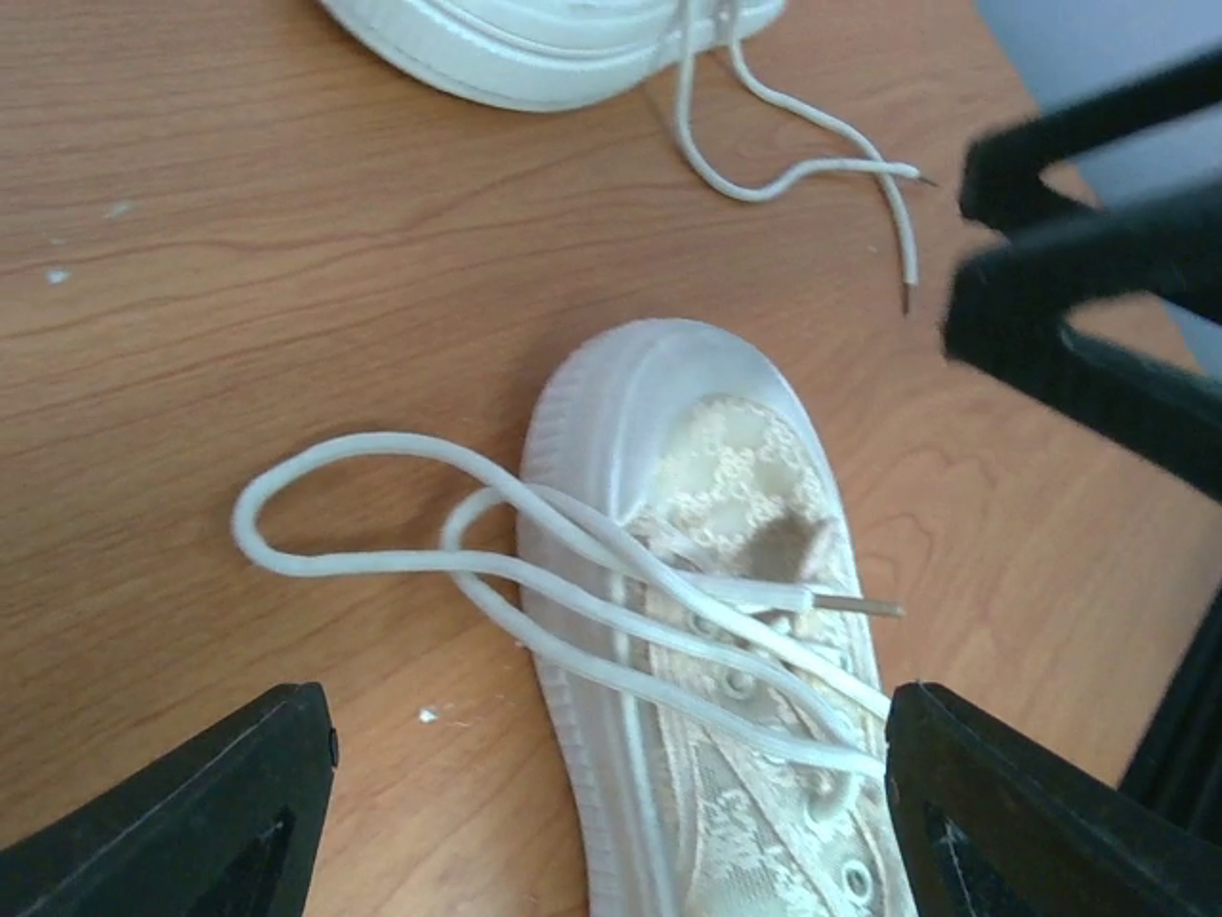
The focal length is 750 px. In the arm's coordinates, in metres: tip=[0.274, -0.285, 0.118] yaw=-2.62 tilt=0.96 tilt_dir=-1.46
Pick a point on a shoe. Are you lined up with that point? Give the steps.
Shoe: pixel (694, 625)
Going straight down, the gripper lands at: (392, 757)
Error right in the picture: about 0.055 m
Error up in the picture: about 0.028 m
Picture right, in the arm's axes = (cos(yaw), sin(yaw)) = (cos(-2.62), sin(-2.62)) = (-0.867, -0.498)
Picture up, in the arm's axes = (-sin(yaw), cos(yaw)) = (0.498, -0.867)
Move = error right * picture right + error up * picture up = 0.055 * (-0.867, -0.498) + 0.028 * (0.498, -0.867) = (-0.034, -0.052) m
Goal = tip + move = (0.274, -0.285) + (-0.034, -0.052) = (0.240, -0.337) m
Distance to move = sqrt((-0.034)^2 + (-0.052)^2) = 0.062 m
Lined up (within 0.02 m)? 0.062 >= 0.02, so no
